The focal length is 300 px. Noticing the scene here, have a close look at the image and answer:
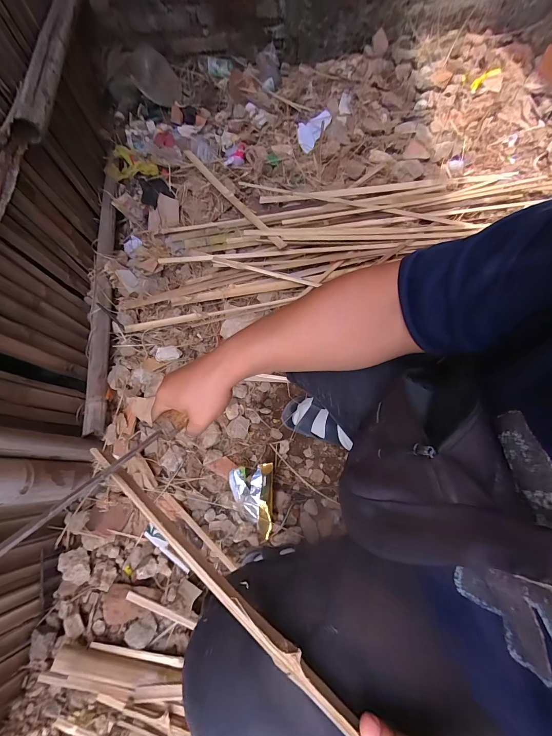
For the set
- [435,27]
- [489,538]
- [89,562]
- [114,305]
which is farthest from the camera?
[435,27]

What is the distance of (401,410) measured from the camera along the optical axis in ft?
1.11

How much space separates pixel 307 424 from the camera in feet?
2.35

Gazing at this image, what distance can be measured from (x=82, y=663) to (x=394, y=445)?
671 mm

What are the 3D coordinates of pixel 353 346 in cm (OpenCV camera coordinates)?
(8.7, -2.4, 33.9)

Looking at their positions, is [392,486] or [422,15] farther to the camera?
[422,15]

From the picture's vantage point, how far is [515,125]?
40.29 inches

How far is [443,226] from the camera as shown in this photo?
85.9cm

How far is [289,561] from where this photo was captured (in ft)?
1.23

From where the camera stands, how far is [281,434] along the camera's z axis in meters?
0.75

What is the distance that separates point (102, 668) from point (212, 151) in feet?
4.45

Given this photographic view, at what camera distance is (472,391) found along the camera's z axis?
271mm

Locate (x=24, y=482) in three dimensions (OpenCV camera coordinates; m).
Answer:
(-0.423, 0.193, 0.507)

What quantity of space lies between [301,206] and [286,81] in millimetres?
628

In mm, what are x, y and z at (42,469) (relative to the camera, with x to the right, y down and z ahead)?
(-427, 185, 550)

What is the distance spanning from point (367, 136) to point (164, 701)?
5.086ft

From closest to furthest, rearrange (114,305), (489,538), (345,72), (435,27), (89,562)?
1. (489,538)
2. (89,562)
3. (114,305)
4. (345,72)
5. (435,27)

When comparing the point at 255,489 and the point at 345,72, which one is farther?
the point at 345,72

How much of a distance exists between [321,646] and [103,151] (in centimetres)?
136.4

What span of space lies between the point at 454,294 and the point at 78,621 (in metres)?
0.82

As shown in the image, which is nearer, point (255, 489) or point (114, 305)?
point (255, 489)

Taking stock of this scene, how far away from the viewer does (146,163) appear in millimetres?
1014

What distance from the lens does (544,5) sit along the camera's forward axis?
49.53 inches
